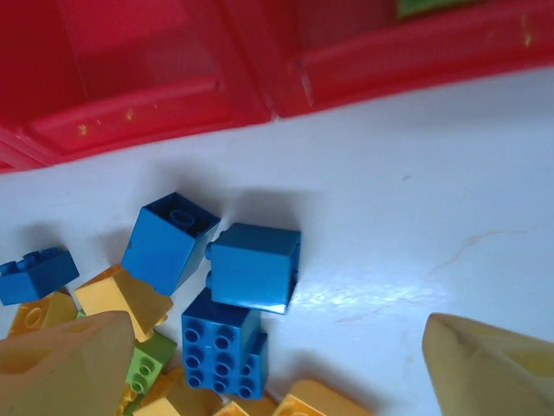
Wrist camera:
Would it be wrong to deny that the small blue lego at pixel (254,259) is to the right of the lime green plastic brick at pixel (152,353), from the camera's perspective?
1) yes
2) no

1)

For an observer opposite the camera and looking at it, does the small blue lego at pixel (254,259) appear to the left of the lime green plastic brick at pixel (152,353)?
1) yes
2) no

1)

